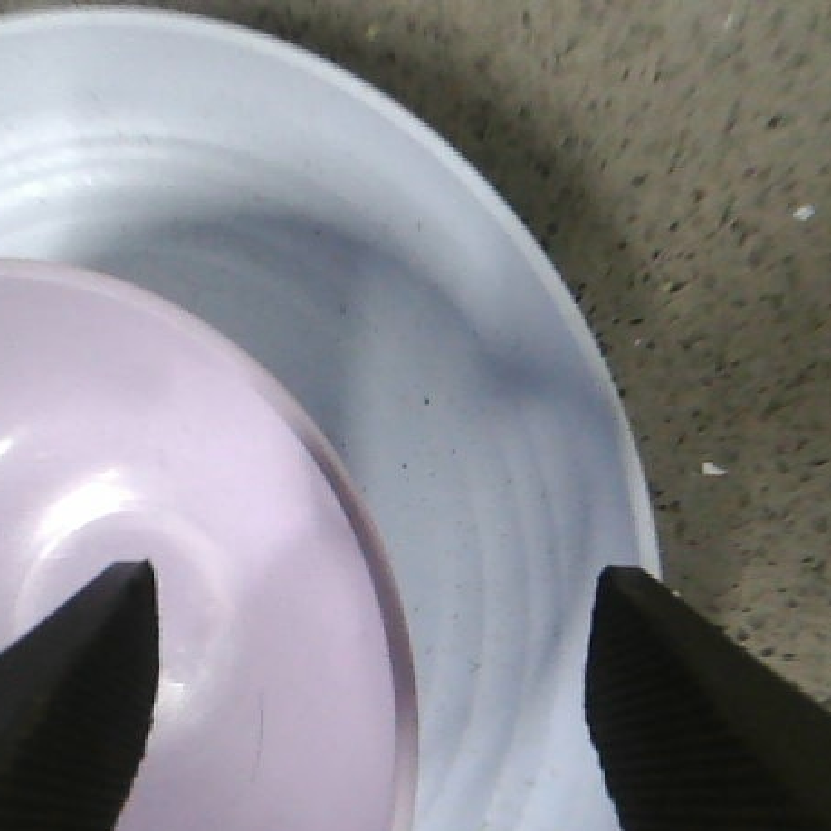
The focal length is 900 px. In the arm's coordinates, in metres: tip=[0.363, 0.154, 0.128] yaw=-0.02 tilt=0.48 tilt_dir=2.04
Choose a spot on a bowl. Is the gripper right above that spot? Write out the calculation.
Bowl: pixel (20, 426)
Going straight down, the gripper lands at: (379, 627)
Offset right in the image ≈ -0.082 m
Offset up in the image ≈ 0.027 m
Image right, in the arm's axes = (cos(yaw), sin(yaw)) = (cos(-0.02), sin(-0.02)) = (1.000, -0.020)
Image up, in the arm's axes = (-sin(yaw), cos(yaw)) = (0.020, 1.000)
Move = offset right · image right + offset up · image up = -0.082 · (1.000, -0.020) + 0.027 · (0.020, 1.000) = (-0.081, 0.029) m
Goal = tip + move = (0.363, 0.154) + (-0.081, 0.029) = (0.282, 0.183) m
Length of the move = √((-0.081)² + 0.029²) = 0.086 m
Lined up (within 0.02 m)? 0.086 ≥ 0.02, so no
